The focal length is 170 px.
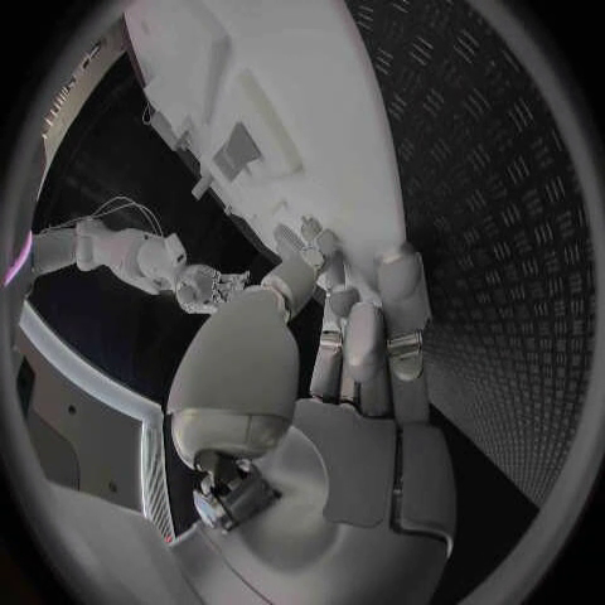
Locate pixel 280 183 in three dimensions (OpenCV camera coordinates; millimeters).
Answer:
(-19, -75, 121)

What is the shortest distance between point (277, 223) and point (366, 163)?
154mm

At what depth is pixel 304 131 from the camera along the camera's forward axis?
0.068m

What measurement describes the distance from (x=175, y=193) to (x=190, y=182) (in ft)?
0.221

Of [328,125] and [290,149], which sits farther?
[290,149]

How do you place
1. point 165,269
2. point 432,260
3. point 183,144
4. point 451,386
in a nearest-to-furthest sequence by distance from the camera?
point 432,260
point 451,386
point 183,144
point 165,269

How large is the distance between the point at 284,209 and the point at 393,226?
0.358 ft

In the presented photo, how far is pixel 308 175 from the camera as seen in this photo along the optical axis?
0.305 ft

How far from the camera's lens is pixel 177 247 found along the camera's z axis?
0.307m

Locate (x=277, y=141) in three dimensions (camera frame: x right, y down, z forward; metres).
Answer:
(-0.014, -0.067, 0.074)

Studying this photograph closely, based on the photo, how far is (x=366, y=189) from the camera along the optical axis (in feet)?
0.235

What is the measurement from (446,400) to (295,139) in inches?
10.51

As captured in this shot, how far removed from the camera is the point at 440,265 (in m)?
0.069

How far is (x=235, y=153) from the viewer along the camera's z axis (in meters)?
0.080

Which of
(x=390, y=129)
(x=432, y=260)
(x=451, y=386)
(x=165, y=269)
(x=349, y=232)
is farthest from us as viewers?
(x=165, y=269)

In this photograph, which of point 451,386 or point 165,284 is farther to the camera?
point 165,284

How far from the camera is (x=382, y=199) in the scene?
0.225 feet

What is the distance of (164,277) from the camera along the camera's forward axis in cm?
31.8

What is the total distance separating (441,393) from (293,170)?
0.249m

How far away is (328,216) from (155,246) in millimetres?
388

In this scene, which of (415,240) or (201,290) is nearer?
(415,240)

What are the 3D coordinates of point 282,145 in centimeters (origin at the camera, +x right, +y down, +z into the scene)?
(-1.2, -6.7, 7.6)

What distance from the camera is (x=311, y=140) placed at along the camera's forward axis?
7.0 centimetres
